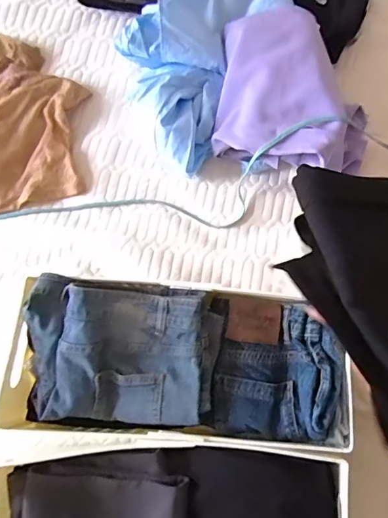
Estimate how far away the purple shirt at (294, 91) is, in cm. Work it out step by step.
Edge pixels: (292, 4), (293, 165)
Real span ≈ 27.4 cm
Span in pixels = √((293 - 292)² + (165 - 4)²) = 161 px
Focal length ≈ 440 px
Depth = focal length · real span / span in pixels = 440 · 27.4 / 161 = 74.9 cm
